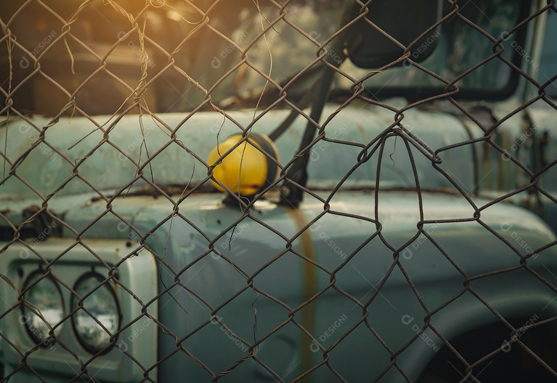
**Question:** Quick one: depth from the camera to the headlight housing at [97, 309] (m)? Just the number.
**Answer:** 1.21

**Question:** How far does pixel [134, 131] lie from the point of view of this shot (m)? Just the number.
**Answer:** 1.49

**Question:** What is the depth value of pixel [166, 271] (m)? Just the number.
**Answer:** 1.18

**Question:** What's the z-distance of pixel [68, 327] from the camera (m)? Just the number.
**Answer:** 1.24

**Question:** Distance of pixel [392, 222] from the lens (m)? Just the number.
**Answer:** 1.33

